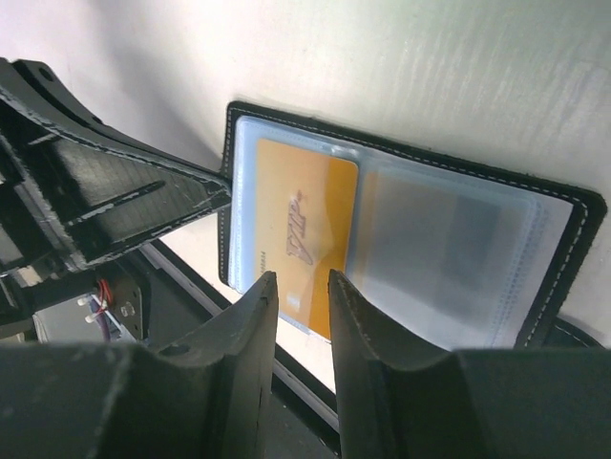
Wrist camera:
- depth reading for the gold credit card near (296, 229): 16.7 centimetres.
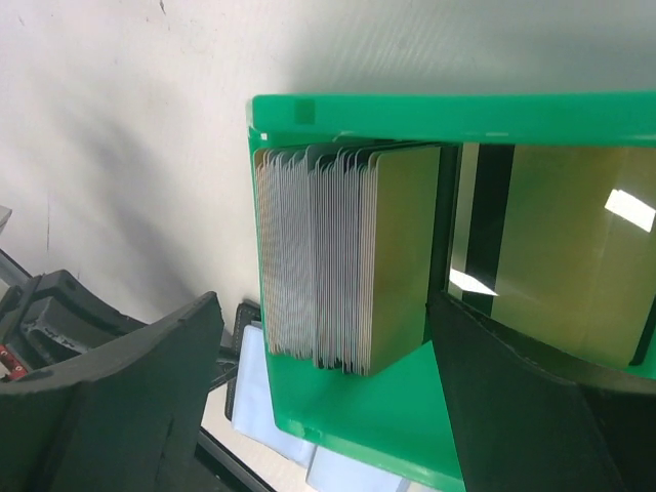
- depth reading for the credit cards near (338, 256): 14.0 centimetres.
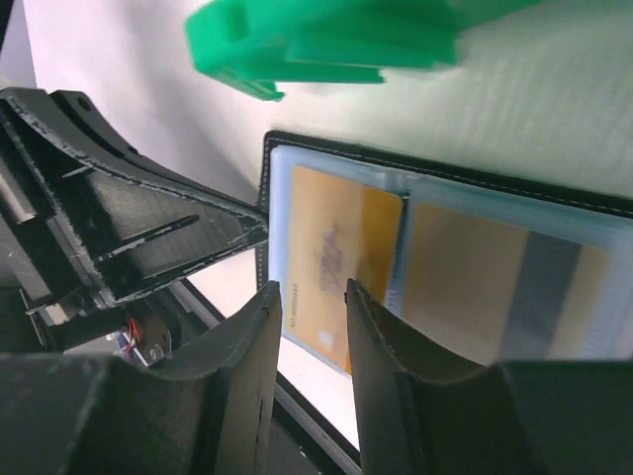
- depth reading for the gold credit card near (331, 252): 16.4 centimetres.
